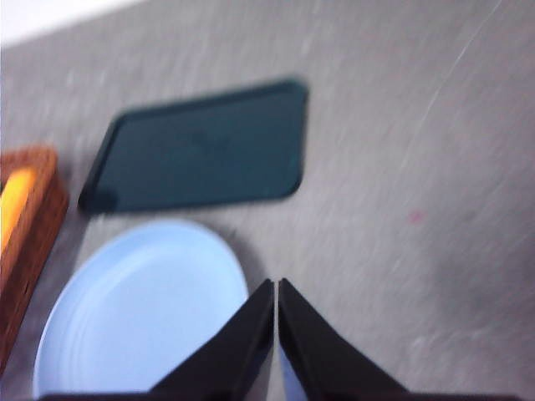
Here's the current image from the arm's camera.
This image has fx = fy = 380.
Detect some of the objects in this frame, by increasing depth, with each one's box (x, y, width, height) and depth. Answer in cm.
light blue plate: [33, 221, 214, 177]; 34.8 cm
brown wooden box: [0, 146, 69, 231]; 37.8 cm
dark green tray: [79, 80, 229, 134]; 39.6 cm
orange object: [0, 167, 36, 85]; 39.8 cm

